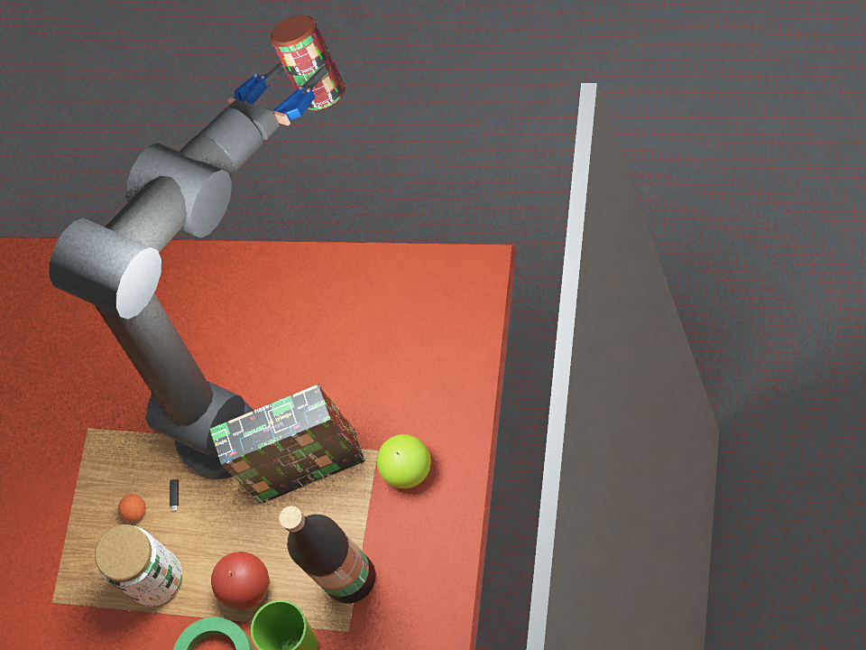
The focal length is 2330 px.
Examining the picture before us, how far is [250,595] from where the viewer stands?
10.682 ft

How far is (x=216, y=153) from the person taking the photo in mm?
3082

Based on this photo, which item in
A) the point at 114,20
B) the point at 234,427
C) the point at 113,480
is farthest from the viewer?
the point at 114,20

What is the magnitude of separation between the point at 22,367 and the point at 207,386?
42.7 centimetres

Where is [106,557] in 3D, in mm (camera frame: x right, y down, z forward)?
(-452, 322, 3235)

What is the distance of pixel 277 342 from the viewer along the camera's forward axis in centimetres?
345.2

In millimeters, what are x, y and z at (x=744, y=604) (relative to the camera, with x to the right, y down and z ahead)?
(541, 485, 4051)

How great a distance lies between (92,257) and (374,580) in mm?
688

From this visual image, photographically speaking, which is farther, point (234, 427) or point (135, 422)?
point (135, 422)

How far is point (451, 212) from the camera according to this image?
4.449 m

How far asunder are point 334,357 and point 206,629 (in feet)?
1.442

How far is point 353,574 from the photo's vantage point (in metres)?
3.194

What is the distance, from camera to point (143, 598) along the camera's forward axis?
10.816 ft

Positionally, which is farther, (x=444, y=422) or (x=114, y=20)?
(x=114, y=20)

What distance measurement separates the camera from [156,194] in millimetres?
3008

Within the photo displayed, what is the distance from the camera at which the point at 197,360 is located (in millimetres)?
3471

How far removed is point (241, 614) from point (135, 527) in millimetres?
203
